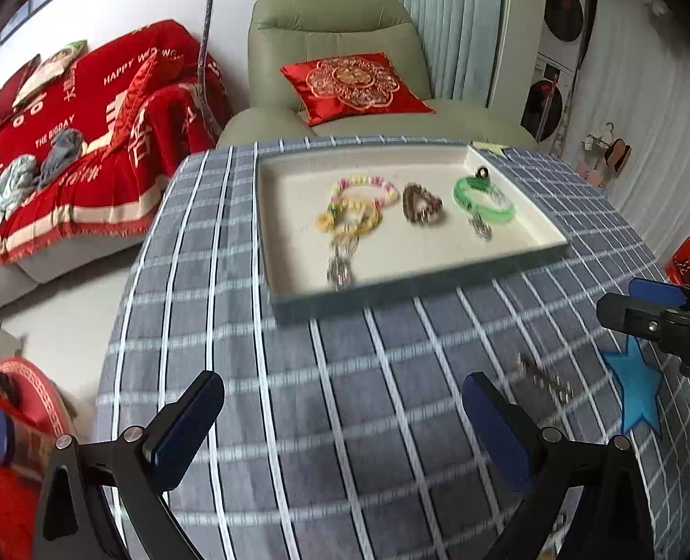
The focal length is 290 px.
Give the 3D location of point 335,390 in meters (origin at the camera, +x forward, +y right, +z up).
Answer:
(0.167, -0.006, -0.068)

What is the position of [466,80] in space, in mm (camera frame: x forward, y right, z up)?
(932, 520, 861)

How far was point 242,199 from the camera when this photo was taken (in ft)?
0.978

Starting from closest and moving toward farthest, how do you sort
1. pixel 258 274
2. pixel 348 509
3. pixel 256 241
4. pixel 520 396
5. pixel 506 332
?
1. pixel 348 509
2. pixel 520 396
3. pixel 506 332
4. pixel 258 274
5. pixel 256 241

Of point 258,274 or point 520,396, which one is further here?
point 258,274

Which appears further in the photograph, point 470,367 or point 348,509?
point 470,367

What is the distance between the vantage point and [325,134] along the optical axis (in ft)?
2.302

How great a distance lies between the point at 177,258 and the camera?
0.233 m

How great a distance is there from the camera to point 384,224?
0.265m

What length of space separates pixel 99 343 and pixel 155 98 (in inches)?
33.11

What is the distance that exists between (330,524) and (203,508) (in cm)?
7.5

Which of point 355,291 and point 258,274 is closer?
point 355,291

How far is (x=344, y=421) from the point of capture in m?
0.154

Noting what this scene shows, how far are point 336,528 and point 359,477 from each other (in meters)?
0.034

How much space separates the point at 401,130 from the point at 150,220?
762 mm

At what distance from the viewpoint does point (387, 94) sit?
0.783 m

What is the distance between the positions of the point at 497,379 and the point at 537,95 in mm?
1872

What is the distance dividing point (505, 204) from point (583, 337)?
18.7cm

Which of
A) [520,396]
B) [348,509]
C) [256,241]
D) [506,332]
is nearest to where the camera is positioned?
[348,509]

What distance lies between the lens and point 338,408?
15.9 cm

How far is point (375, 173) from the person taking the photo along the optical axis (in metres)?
0.334

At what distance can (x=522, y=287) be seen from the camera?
0.224 m

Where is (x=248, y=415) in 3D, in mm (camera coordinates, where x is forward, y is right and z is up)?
(153, -59, -82)
